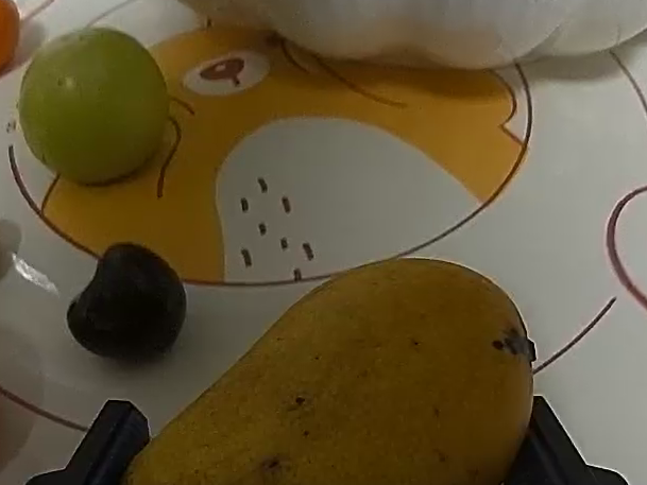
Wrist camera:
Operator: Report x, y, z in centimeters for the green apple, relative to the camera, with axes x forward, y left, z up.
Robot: 18.0, 6.6, 3.8
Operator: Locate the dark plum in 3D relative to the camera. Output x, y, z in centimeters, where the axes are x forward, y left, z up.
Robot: 14.6, 4.4, -1.5
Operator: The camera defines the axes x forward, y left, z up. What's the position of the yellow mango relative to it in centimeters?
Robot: 8.9, -0.1, -2.9
